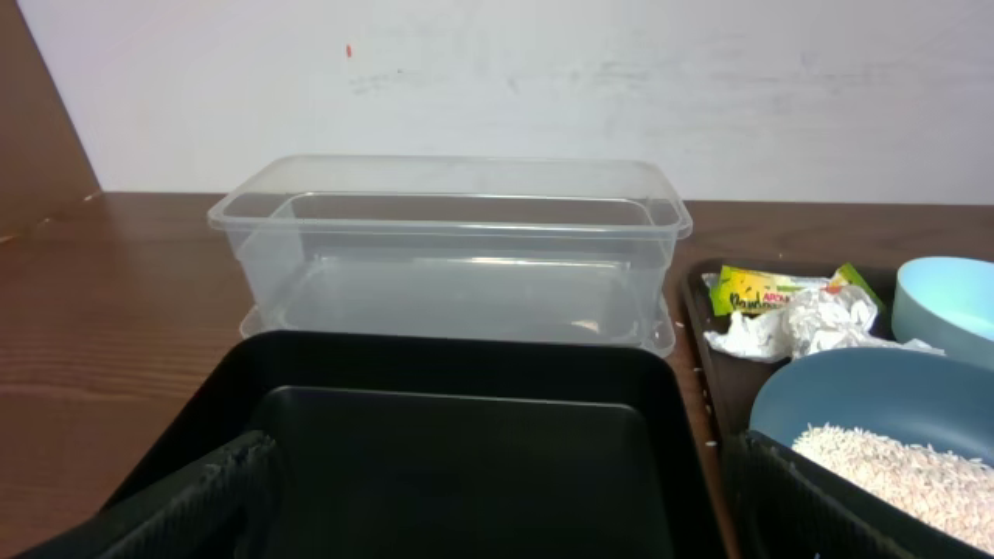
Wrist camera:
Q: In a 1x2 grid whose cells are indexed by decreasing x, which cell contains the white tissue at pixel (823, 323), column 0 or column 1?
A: Column 0.
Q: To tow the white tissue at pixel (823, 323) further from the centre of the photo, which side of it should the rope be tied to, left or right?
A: Right.
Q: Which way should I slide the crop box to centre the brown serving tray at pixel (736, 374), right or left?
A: Right.
